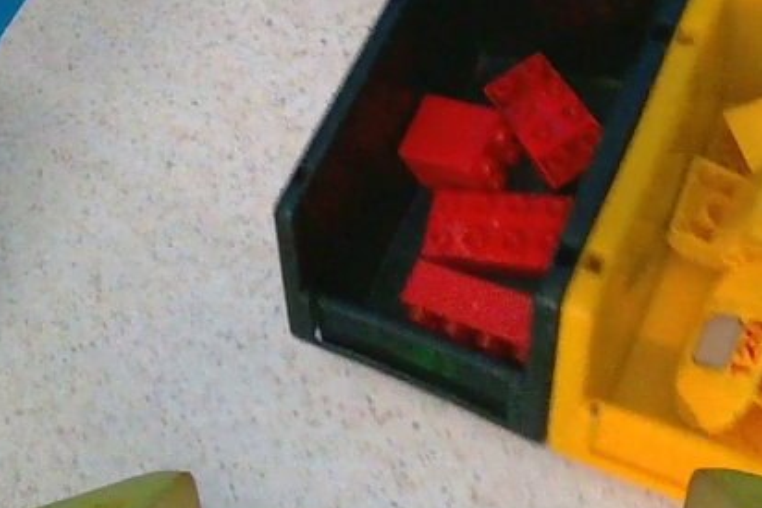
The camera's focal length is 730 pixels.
width (the long red lego at pixel (457,145)) ... 5.1 centimetres
distance camera to the black bin ... 33.2 centimetres
the long red lego at pixel (457,145) distance from lens ... 31.9 centimetres
